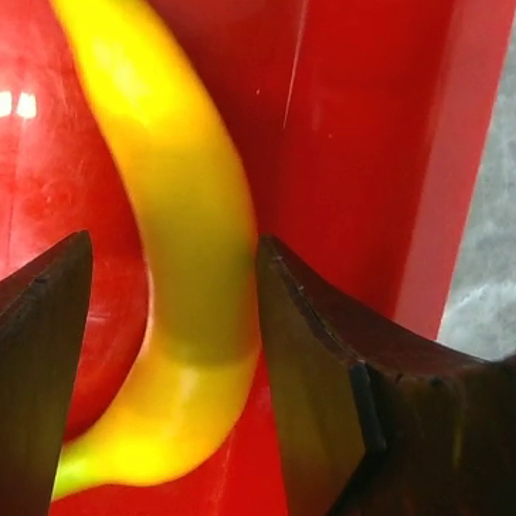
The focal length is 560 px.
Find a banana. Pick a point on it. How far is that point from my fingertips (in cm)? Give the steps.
Where the fingertips would meet: pixel (171, 247), depth ≈ 14.9 cm
Banana: pixel (175, 408), depth ≈ 15.1 cm
Ahead = object depth - fingertip depth = 15.1 - 14.9 = 0.2 cm
Right of the fingertips ≈ 0.1 cm
Down from the fingertips ≈ 4.4 cm
Straight-line distance = √(ahead² + right² + down²) = √(0.2² + 0.1² + 4.4²) = 4.4 cm
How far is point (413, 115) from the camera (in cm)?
11.9
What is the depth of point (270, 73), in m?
0.176
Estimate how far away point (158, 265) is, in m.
0.148
